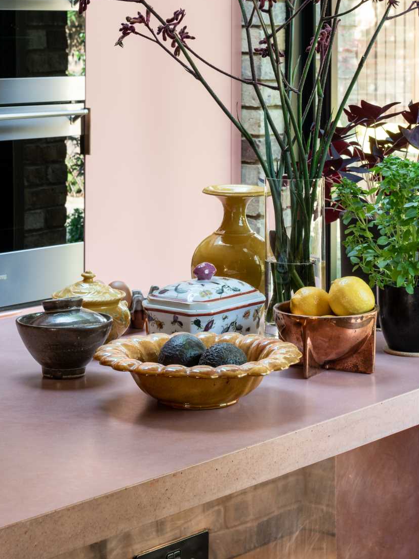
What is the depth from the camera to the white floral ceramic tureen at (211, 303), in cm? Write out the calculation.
Opposite edges: (142, 299), (265, 299)
Physical span across the line of sight: about 18.5 cm
Span in pixels = 265 - 142 = 123 px
Focal length: about 1360 px
Distance = focal length * physical span / span in pixels = 1360 * 18.5 / 123 = 204.6 cm
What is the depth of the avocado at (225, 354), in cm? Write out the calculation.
Opposite edges: (199, 363), (247, 358)
Physical span across the line of sight: about 6.4 cm
Span in pixels = sqrt((247 - 199)^2 + (363 - 358)^2) = 48 px
Distance = focal length * physical span / span in pixels = 1360 * 6.4 / 48 = 181.3 cm
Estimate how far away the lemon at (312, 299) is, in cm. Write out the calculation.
Opposite edges: (289, 301), (329, 301)
Physical span across the line of sight: about 5.8 cm
Span in pixels = 329 - 289 = 40 px
Distance = focal length * physical span / span in pixels = 1360 * 5.8 / 40 = 197.2 cm
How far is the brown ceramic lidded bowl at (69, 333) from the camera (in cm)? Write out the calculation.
Opposite edges: (16, 328), (111, 328)
Physical span across the line of sight: about 13.5 cm
Span in pixels = 111 - 16 = 95 px
Distance = focal length * physical span / span in pixels = 1360 * 13.5 / 95 = 193.3 cm
